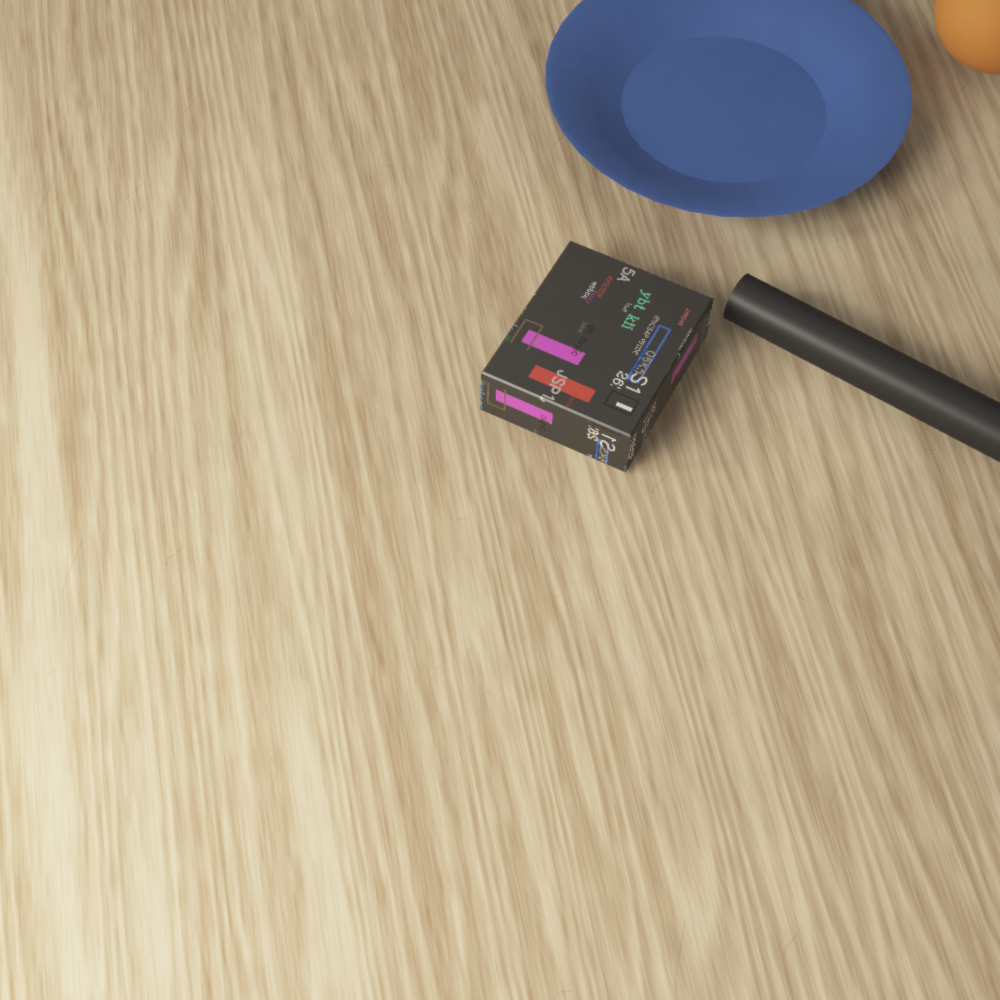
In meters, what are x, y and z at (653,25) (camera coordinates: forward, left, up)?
(1.008, -0.084, 0.260)

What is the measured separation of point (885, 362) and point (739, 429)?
0.244ft

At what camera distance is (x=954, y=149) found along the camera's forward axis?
97.4 centimetres

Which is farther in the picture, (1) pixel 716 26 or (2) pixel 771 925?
(1) pixel 716 26

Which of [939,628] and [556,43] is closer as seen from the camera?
[939,628]

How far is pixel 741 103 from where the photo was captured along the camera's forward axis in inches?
38.72

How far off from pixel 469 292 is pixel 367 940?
0.34m

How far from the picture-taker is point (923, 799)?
0.77 meters

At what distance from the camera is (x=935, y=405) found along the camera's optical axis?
85.3cm

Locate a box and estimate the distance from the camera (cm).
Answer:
(596, 355), 85.4 cm

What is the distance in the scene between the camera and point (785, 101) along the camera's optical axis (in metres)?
0.98

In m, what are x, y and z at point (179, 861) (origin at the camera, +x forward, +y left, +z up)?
(0.742, 0.129, -0.146)

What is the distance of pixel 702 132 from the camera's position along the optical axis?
3.185 ft

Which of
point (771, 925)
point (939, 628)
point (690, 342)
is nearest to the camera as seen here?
point (771, 925)

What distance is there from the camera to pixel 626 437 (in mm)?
831

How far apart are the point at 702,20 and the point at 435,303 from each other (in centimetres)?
24.4

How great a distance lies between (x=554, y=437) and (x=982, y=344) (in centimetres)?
22.0

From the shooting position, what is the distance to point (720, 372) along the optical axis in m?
0.89
